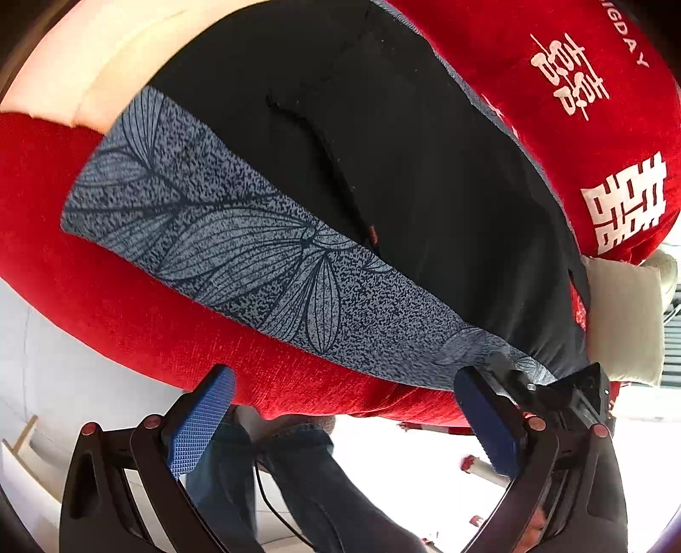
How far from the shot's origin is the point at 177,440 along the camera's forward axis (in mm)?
62

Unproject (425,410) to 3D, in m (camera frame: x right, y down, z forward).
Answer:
(0.064, 0.094, 0.182)

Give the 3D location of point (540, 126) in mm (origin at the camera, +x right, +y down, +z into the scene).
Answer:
(360, -297, 310)

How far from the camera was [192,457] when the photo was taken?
0.069 meters

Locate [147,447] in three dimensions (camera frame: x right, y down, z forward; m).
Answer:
(-0.060, 0.049, 0.053)

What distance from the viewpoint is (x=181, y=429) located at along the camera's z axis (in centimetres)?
6.6

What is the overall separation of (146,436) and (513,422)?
0.399 ft

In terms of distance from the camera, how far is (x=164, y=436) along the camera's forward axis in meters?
0.061

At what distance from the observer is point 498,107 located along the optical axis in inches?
12.71

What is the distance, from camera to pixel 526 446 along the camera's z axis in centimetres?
5.6

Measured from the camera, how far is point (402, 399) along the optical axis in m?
0.169

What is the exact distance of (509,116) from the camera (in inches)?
12.91

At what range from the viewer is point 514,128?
0.341 meters
